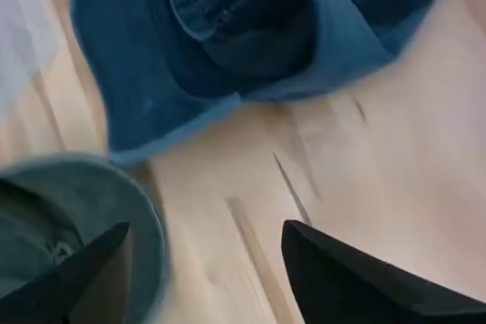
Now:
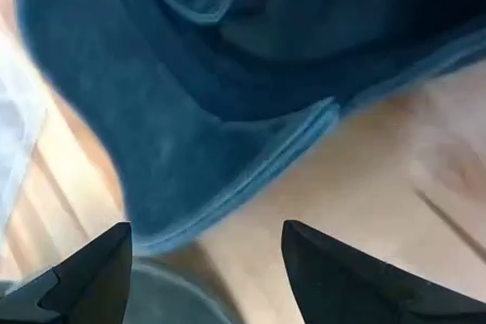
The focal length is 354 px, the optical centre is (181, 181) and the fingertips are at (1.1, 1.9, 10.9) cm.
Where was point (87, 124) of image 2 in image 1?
[94, 75]
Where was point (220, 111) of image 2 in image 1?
[187, 87]
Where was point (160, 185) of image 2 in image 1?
[137, 126]
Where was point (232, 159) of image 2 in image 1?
[186, 116]
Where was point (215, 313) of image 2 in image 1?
[148, 206]
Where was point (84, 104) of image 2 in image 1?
[98, 62]
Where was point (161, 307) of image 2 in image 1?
[115, 196]
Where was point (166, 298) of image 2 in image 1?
[121, 191]
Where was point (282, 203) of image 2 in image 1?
[206, 145]
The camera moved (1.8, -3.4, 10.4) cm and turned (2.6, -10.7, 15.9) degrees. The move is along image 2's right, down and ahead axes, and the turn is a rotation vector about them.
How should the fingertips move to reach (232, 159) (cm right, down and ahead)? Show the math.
In image 1: (186, 116)
Lens distortion: small
With the camera's turn undone = (186, 116) rotated by (-2.6, 10.7, -15.9) degrees = (236, 123)
Shift in y = 123 - 159 = -36 px
Pixels from centre = 123 - 181 = -58 px
Depth = (focal length · move down - pixels from centre · move ahead) / shift = (354 · (-3.4) - (-58) · 10.4) / (-36) = (-1203.6 - (-603.2)) / (-36) = -600.4 / (-36) = 16.7 cm
Right of the camera = (x - centre x) · depth / focal length = (232 - 181) · 16.7 / 354 = 2.4 cm
Down from the camera = (y - centre y) · depth / focal length = (159 - 181) · 16.7 / 354 = -1.0 cm
From the fingertips = (right, down, depth) - fingertips = (2.4, -1.0, 16.7) - (1.1, 1.9, 10.9) = (1.3, -2.9, 5.8) cm
Between the fingers? no
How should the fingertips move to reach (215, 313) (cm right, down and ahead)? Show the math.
In image 1: (148, 206)
Lens distortion: small
With the camera's turn undone = (148, 206) rotated by (-2.6, 10.7, -15.9) degrees = (224, 221)
Shift in y = 221 - 313 = -92 px
Pixels from centre = 221 - 181 = 40 px
Depth = (focal length · move down - pixels from centre · move ahead) / shift = (354 · (-3.4) - 40 · 10.4) / (-92) = (-1203.6 - 416) / (-92) = -1619.6 / (-92) = 17.6 cm
Right of the camera = (x - centre x) · depth / focal length = (215 - 181) · 17.6 / 354 = 1.7 cm
Down from the camera = (y - centre y) · depth / focal length = (313 - 181) · 17.6 / 354 = 6.6 cm
From the fingertips = (right, down, depth) - fingertips = (1.7, 6.6, 17.6) - (1.1, 1.9, 10.9) = (0.6, 4.7, 6.7) cm
Between the fingers? no
